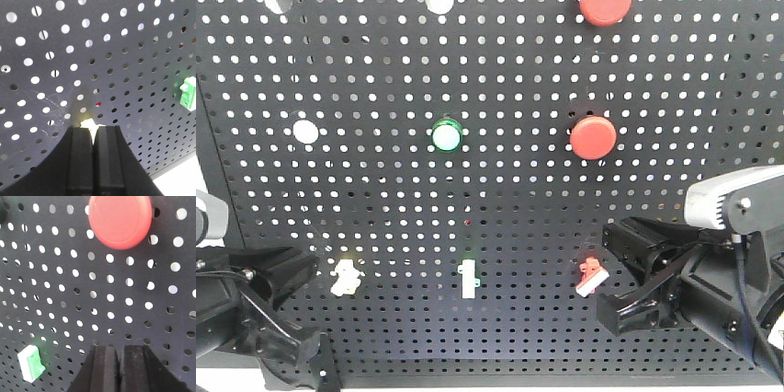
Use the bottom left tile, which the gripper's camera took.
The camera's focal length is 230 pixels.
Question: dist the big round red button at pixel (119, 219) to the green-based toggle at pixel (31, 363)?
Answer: The distance separating the big round red button at pixel (119, 219) and the green-based toggle at pixel (31, 363) is roughly 0.186 meters.

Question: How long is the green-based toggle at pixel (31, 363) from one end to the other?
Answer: Based on the photo, the length of the green-based toggle at pixel (31, 363) is estimated at 0.038 meters.

